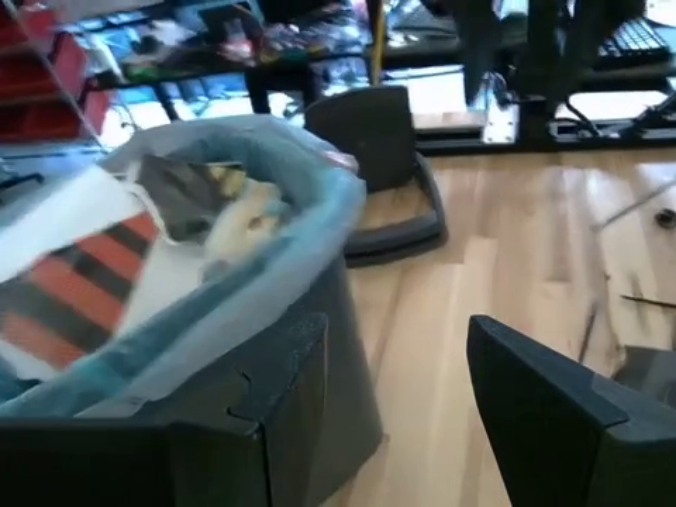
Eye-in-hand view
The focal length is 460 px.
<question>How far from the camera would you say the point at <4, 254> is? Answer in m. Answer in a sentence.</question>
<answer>The distance from the camera to the point at <4, 254> comes out to 0.274 m.</answer>
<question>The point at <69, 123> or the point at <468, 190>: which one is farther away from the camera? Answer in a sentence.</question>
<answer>Of the pair the point at <69, 123> and the point at <468, 190>, the one farther out is the point at <69, 123>.</answer>
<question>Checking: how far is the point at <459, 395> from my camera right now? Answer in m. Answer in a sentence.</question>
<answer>From the viewpoint of this photo, the point at <459, 395> is 0.450 m away.</answer>
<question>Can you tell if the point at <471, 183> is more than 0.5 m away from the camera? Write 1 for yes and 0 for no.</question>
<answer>1</answer>
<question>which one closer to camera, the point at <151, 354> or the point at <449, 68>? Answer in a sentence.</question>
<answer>Of the two, the point at <151, 354> and the point at <449, 68>, the one nearest the camera is the point at <151, 354>.</answer>
